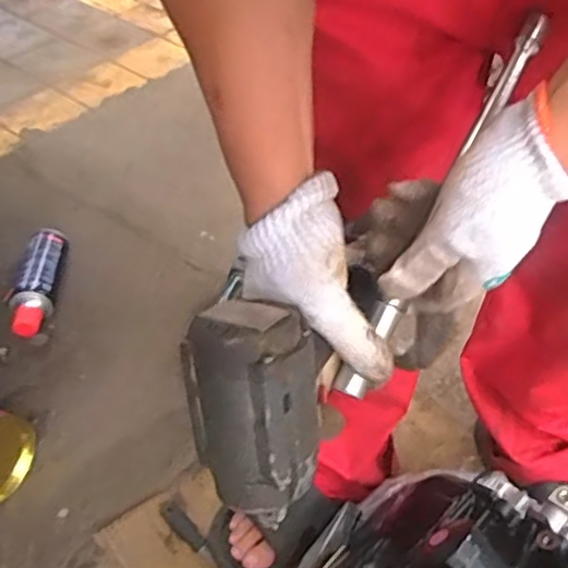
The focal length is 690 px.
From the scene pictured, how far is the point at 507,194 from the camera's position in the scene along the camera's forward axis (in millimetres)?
374

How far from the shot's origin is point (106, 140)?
1.449m

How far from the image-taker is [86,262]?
46.17 inches

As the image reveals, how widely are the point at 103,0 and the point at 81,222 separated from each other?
0.879 metres

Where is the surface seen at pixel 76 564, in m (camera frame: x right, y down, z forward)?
(-0.237, 0.327, 0.820)

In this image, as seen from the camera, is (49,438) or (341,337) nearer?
(341,337)

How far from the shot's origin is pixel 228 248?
3.763 ft

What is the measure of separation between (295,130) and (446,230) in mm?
106

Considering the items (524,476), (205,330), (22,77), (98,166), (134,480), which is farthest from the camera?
(22,77)

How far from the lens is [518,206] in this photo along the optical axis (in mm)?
379

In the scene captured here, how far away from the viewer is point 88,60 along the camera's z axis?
166.2cm

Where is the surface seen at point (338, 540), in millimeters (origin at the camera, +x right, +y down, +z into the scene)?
(61, 285, 745)

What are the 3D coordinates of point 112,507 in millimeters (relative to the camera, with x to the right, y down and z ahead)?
(-207, 277, 868)

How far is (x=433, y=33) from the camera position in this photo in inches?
19.92

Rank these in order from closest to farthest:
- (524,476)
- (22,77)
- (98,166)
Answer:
(524,476)
(98,166)
(22,77)

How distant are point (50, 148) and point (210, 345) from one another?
1.195 m

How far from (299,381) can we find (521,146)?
17.6 centimetres

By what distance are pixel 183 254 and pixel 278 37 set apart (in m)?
0.793

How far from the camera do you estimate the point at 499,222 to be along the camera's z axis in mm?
385

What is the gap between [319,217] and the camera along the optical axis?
420 mm

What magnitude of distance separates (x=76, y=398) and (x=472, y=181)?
74.7 centimetres

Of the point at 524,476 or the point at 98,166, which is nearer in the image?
the point at 524,476

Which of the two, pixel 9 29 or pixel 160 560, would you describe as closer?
pixel 160 560
